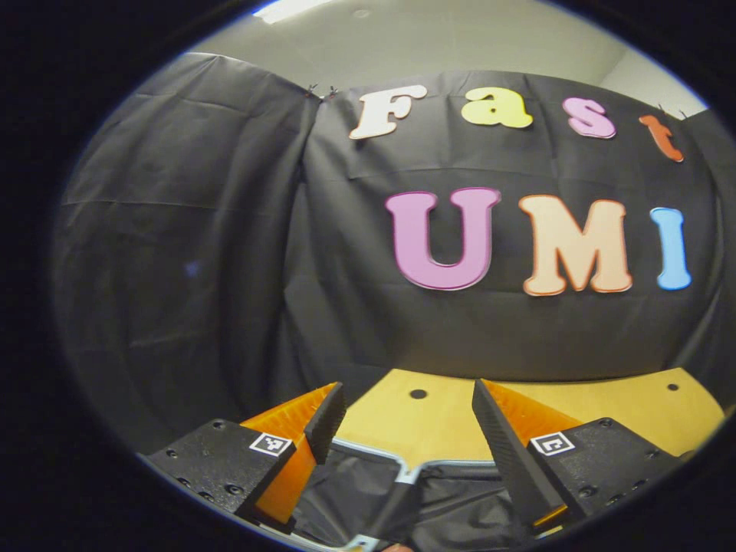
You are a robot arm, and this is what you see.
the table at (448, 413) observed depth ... 48.9 cm
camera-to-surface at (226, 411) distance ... 63.1 cm
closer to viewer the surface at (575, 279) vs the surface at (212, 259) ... The surface at (575, 279)
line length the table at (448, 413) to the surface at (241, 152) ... 109.4 cm
